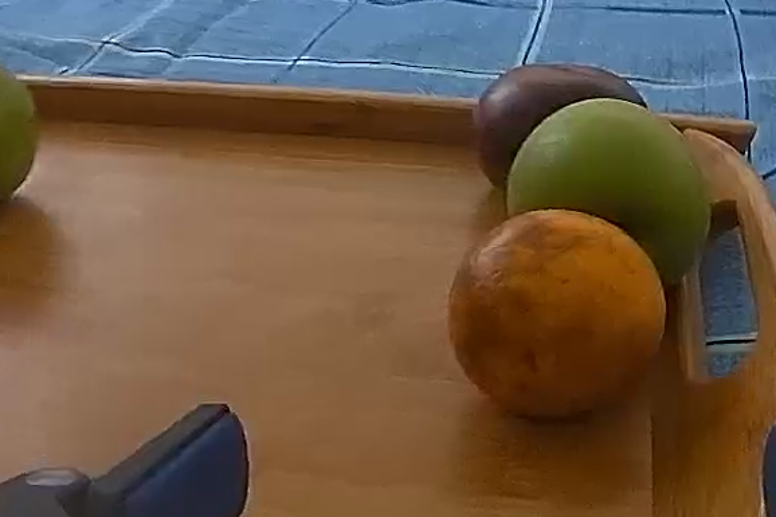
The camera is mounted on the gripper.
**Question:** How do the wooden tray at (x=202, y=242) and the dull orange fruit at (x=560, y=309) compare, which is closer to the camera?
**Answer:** dull orange fruit

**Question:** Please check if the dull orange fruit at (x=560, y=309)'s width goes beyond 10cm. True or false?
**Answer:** false

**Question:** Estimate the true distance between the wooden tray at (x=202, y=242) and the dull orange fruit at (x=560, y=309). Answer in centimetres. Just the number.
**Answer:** 15

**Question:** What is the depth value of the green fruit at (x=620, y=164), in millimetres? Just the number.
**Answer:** 282

